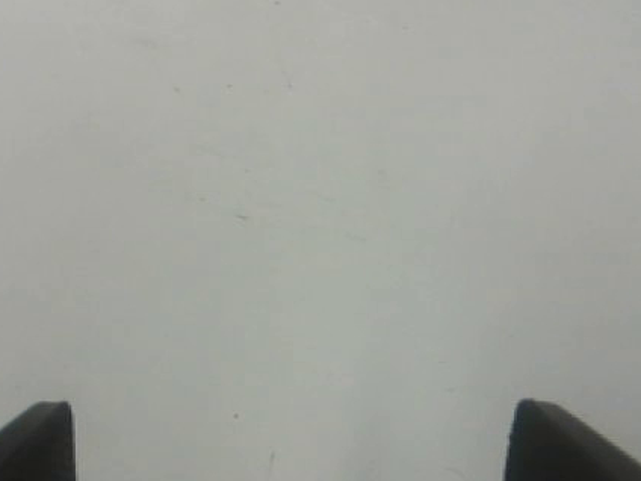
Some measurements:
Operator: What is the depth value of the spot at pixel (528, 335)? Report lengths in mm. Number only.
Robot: 357
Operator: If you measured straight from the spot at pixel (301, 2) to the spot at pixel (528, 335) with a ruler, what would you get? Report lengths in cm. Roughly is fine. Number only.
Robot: 22
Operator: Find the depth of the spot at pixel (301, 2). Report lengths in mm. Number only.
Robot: 421
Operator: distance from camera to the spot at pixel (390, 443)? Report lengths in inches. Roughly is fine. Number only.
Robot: 13
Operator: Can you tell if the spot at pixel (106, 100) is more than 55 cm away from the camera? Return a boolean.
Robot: false
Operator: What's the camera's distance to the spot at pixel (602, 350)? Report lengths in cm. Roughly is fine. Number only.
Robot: 36
